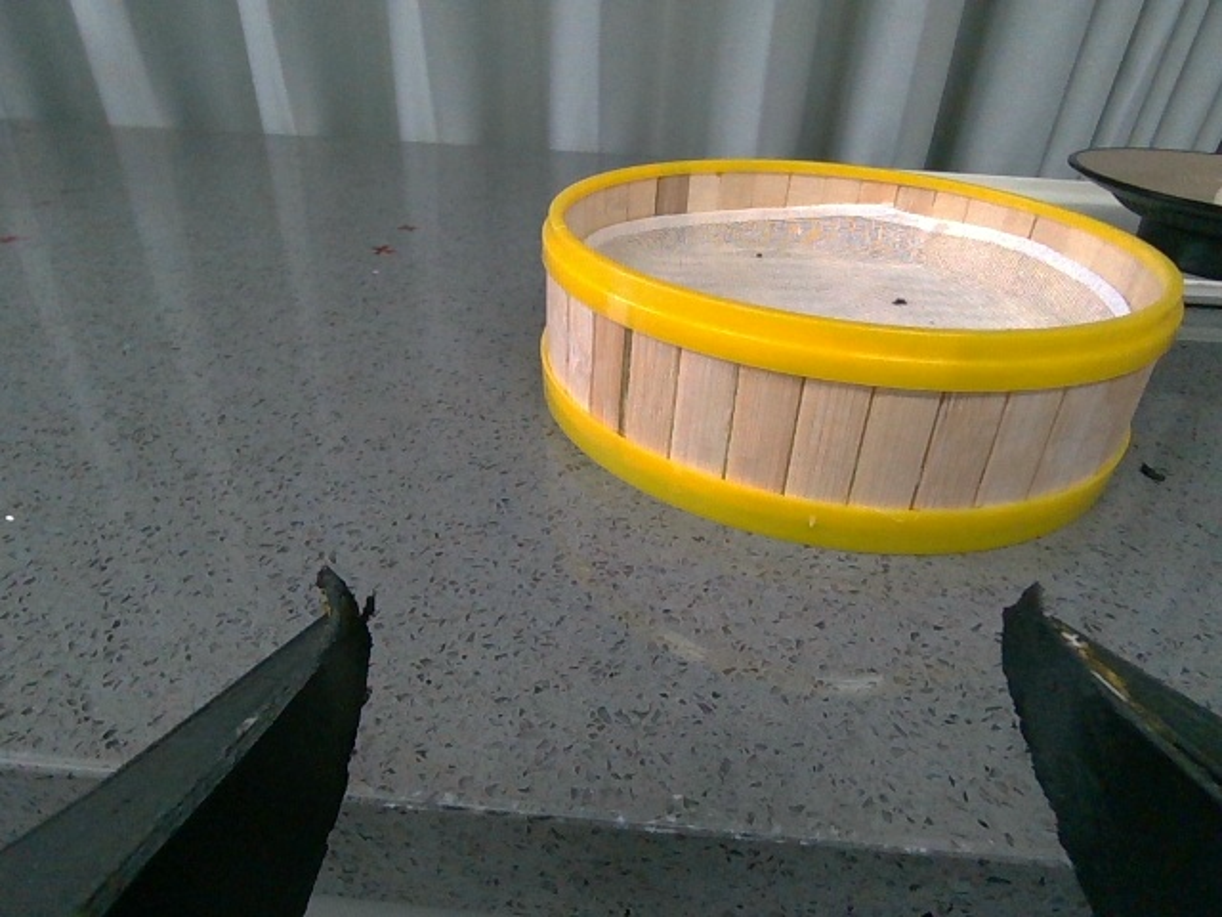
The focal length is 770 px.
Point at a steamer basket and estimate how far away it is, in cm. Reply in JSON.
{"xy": [854, 434], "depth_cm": 20.1}
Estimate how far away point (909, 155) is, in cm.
72.6
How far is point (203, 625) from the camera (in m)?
0.185
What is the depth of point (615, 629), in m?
0.190
